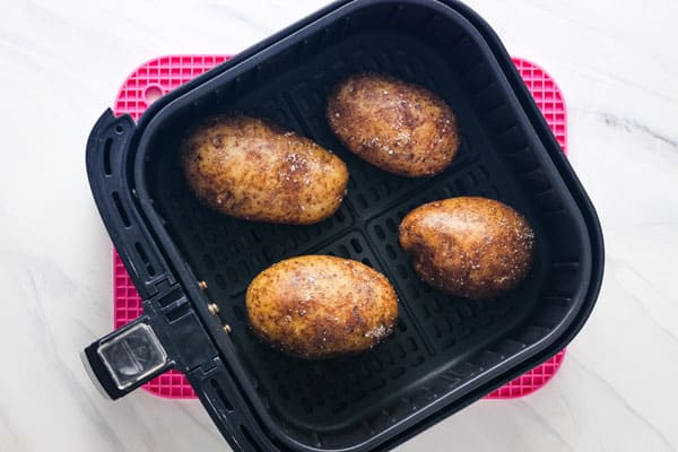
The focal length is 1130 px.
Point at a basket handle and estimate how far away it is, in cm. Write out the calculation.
Location: (125, 358)
Opposite edges: (89, 376), (159, 341)
Apparent size = sqrt((159 - 89)^2 + (376 - 341)^2) = 78 px
Actual size ≈ 4.4 cm
Depth = focal length * actual size / apparent size = 1130 * 4.4 / 78 = 63.7 cm
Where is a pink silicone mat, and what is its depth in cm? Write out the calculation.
Location: (194, 66)
Opposite edges: (116, 113), (564, 150)
Apparent size = sqrt((564 - 116)^2 + (150 - 113)^2) = 450 px
Actual size ≈ 30.0 cm
Depth = focal length * actual size / apparent size = 1130 * 30.0 / 450 = 75.3 cm
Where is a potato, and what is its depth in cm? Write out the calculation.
Location: (261, 171)
Opposite edges: (181, 148), (345, 194)
Apparent size = sqrt((345 - 181)^2 + (194 - 148)^2) = 170 px
Actual size ≈ 10.8 cm
Depth = focal length * actual size / apparent size = 1130 * 10.8 / 170 = 71.8 cm
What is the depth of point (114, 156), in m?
0.66
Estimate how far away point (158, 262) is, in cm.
65.3
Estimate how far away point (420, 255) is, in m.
0.73
